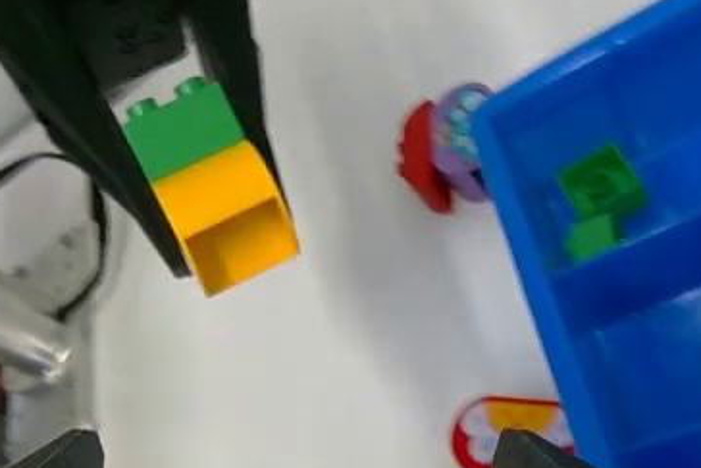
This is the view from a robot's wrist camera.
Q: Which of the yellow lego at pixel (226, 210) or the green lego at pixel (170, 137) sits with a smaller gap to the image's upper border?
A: the green lego
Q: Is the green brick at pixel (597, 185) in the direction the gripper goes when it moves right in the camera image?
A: yes
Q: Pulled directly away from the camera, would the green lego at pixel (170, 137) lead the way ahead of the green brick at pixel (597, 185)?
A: no
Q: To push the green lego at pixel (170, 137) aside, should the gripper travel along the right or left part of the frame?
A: left
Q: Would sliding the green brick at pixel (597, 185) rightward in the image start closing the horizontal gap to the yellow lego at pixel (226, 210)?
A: no
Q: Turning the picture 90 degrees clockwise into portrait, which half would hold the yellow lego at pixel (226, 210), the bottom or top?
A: top
